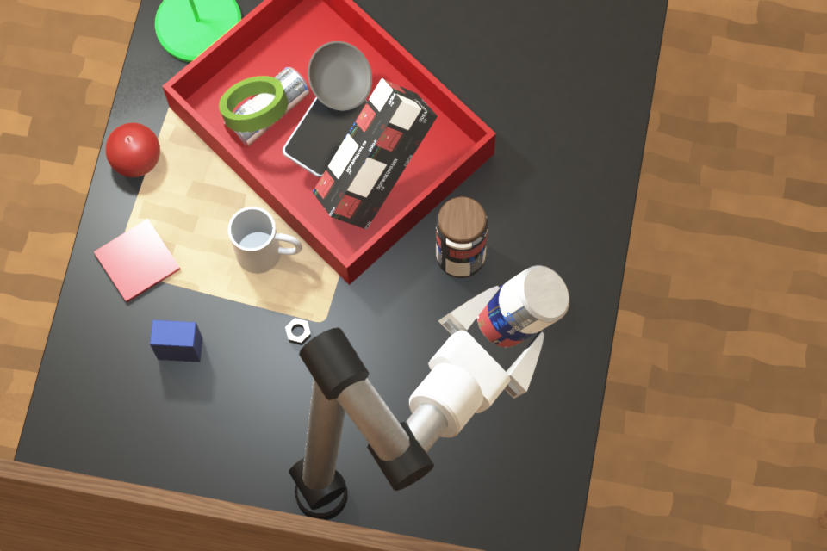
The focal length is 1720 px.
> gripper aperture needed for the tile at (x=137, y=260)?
Something like 0.09 m.
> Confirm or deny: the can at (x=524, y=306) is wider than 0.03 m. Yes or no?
yes
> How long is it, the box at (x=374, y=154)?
My estimate is 0.21 m.
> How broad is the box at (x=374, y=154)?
Around 0.10 m across.
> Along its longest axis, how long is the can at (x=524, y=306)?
About 0.12 m, I think.
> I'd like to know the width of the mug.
0.10 m wide.
